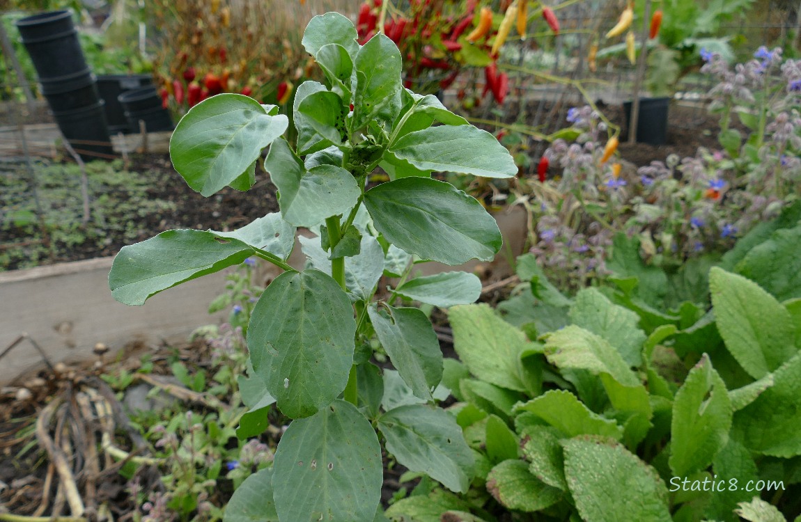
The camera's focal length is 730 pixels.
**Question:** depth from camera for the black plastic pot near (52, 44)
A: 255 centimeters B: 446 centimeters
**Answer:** A

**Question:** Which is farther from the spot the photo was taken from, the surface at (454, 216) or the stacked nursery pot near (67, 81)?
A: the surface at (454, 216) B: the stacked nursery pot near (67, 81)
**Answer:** B

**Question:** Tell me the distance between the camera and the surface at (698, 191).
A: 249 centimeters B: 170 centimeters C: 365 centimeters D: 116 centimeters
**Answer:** B

